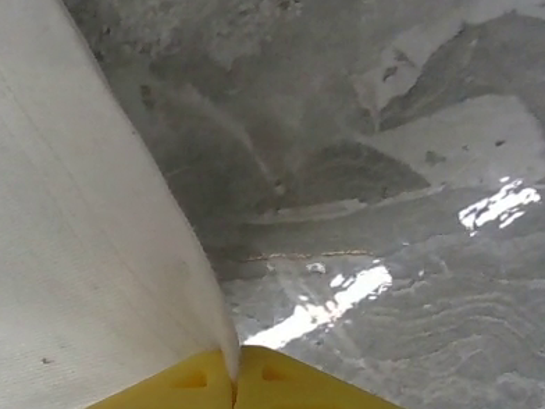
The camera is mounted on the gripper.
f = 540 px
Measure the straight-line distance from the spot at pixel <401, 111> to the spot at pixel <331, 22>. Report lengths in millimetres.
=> 23 millimetres
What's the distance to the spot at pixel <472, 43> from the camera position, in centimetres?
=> 10.7 centimetres
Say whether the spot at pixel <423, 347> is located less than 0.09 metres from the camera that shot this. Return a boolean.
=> false
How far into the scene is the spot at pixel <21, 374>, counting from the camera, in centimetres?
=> 13.2 centimetres
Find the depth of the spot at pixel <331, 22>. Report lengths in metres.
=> 0.106 metres
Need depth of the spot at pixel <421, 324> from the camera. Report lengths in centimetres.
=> 12.7 centimetres
